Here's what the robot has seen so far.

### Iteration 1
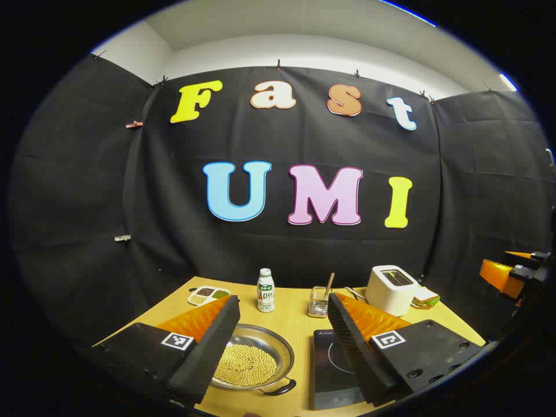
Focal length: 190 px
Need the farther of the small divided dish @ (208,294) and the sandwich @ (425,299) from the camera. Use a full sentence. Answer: Of the small divided dish @ (208,294) and the sandwich @ (425,299), the more distant from the viewpoint is the small divided dish.
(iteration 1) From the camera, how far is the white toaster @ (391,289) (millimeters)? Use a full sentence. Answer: The camera is separated from the white toaster @ (391,289) by 447 mm.

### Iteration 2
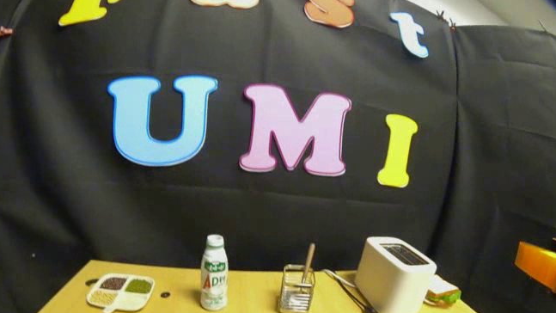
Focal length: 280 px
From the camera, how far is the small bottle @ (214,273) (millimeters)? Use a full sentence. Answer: The small bottle @ (214,273) sits 529 mm from the camera.
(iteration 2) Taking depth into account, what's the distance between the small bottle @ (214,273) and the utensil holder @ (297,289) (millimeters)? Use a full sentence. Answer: Taking depth into account, the small bottle @ (214,273) and the utensil holder @ (297,289) are 215 mm apart.
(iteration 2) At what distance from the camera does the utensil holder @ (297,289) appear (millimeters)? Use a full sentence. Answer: The depth of the utensil holder @ (297,289) is 592 mm.
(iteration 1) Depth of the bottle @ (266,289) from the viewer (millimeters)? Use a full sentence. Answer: Along the camera's viewing axis, the bottle @ (266,289) is 579 mm out.
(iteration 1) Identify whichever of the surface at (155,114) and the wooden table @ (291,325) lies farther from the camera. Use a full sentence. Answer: Between the surface at (155,114) and the wooden table @ (291,325), the one lying at greater depth is the surface at (155,114).
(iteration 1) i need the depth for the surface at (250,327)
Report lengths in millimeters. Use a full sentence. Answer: Looking through the camera, the surface at (250,327) is about 436 mm away.
